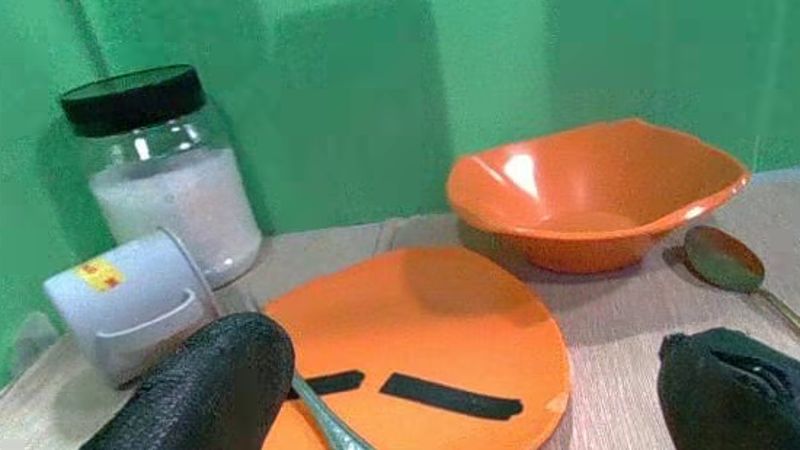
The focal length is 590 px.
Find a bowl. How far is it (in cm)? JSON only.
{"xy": [584, 197], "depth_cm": 45.7}
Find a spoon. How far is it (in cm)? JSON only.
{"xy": [722, 261], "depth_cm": 37.1}
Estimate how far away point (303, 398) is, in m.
0.316
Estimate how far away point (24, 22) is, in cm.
39.6
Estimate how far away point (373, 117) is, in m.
0.472
